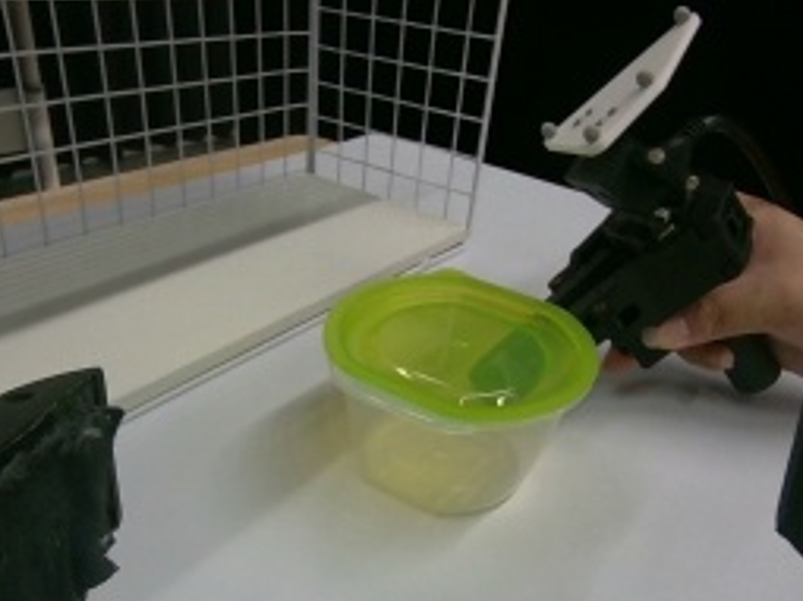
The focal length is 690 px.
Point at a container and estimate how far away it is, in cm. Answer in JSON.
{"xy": [461, 360], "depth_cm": 30.2}
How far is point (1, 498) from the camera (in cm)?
6.5
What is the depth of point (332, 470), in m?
0.29
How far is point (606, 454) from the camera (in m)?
0.31
